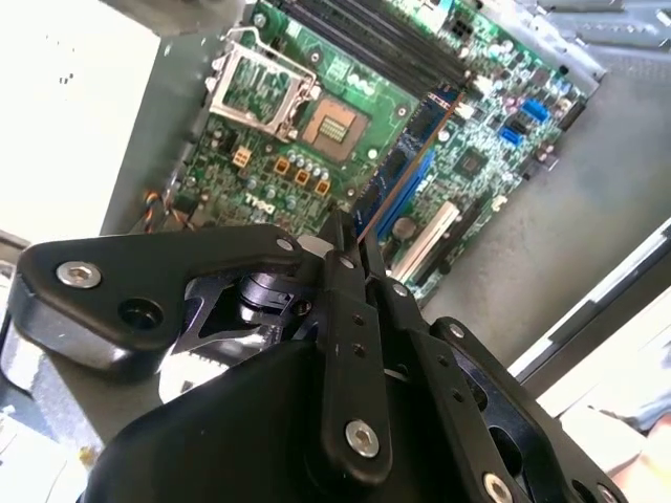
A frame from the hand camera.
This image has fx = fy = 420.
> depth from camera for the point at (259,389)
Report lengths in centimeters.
7.2 cm.
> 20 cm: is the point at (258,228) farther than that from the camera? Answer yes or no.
No.
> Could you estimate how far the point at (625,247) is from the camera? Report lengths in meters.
0.237 m.
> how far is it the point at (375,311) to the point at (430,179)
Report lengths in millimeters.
264 mm.
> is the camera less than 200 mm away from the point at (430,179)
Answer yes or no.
No.
